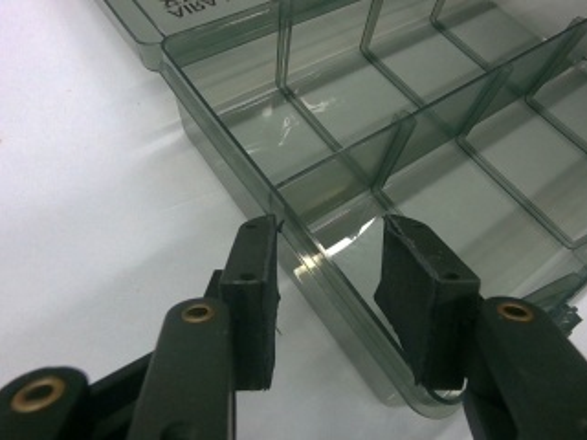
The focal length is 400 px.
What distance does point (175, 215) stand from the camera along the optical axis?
0.144 metres

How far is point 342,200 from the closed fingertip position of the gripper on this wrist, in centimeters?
3.5

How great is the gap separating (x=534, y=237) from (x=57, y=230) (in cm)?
17.6

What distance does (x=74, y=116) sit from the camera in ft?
0.522

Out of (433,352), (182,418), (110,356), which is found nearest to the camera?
(182,418)

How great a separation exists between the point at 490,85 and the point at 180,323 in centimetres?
13.3

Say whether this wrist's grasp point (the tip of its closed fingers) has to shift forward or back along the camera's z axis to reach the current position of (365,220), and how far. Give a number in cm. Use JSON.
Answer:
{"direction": "forward", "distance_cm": 3.5}

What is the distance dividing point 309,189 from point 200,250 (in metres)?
0.052

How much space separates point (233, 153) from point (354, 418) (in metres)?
0.085

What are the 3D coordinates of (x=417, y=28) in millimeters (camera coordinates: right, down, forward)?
(64, -98, 202)

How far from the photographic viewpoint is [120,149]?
154mm

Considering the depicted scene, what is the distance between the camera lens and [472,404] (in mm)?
66

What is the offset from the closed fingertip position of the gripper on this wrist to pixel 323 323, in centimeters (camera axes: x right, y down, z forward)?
(-0.1, 2.7, 1.7)

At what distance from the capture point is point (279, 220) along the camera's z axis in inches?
3.68

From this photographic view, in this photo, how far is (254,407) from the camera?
117 mm

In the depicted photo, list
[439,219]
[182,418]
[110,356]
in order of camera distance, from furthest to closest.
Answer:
[439,219] > [110,356] > [182,418]

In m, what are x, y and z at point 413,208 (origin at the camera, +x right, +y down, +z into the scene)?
(0.046, -0.005, 0.153)

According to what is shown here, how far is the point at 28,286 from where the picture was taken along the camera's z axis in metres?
0.127

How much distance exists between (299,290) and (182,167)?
0.066m

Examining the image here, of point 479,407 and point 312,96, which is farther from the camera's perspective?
point 312,96

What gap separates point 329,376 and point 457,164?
0.332 ft

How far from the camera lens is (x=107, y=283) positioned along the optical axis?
0.427 ft

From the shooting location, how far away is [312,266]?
0.294ft

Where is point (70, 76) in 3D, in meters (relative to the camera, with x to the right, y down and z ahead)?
(-0.094, -0.061, 0.169)

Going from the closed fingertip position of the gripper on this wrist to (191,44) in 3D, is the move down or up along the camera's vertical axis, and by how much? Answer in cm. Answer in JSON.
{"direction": "up", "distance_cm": 6.1}

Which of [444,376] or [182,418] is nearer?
[182,418]

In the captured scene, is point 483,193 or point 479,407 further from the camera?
point 483,193
